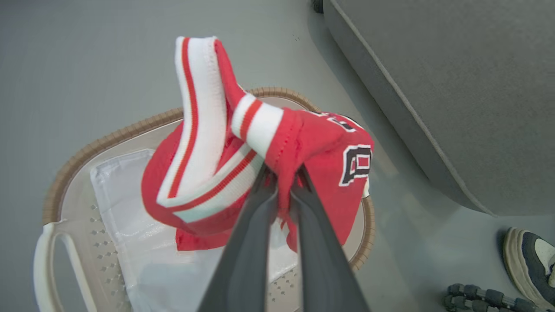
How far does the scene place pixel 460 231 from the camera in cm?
45.5

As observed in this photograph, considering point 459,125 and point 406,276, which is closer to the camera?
point 459,125

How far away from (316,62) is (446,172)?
0.342 metres

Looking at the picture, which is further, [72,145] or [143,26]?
[143,26]

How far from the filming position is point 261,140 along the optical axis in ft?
0.269

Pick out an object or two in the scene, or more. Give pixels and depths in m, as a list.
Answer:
- striped garment [329, 151]: 0.104 m

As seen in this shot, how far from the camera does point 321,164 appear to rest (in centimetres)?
10.5

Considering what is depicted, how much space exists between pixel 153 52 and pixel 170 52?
31 mm

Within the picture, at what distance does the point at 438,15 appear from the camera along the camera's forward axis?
27.5cm

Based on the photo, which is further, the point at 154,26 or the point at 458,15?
the point at 154,26

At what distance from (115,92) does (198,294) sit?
0.343 metres

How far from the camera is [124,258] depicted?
23.1 cm

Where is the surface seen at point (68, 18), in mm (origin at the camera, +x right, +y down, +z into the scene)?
(-391, -243, 368)

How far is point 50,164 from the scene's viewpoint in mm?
299

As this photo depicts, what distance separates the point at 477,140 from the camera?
297 millimetres

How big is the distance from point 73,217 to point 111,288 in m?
0.079

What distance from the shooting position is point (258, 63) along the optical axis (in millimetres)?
448

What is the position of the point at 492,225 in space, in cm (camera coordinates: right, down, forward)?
(51.4, 18.4, 48.4)
